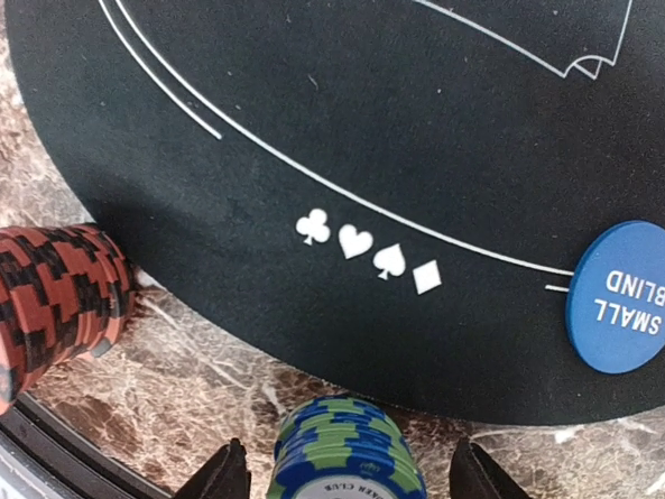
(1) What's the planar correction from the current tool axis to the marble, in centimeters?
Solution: left by 5.5; up by 0.3
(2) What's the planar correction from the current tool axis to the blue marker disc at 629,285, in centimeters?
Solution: right by 8.3; up by 4.3
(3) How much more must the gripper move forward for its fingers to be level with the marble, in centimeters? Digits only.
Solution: 2.4
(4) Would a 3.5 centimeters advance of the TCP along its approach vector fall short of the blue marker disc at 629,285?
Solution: no
